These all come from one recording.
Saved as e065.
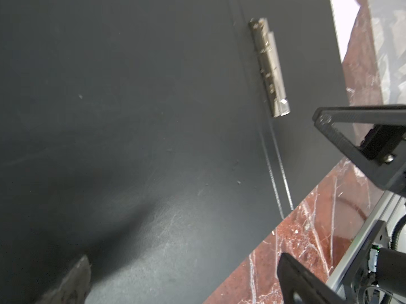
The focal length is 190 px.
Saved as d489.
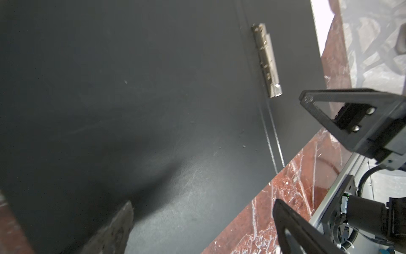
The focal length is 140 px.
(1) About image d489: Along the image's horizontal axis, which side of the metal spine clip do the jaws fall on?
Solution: left
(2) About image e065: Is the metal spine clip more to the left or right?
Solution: right
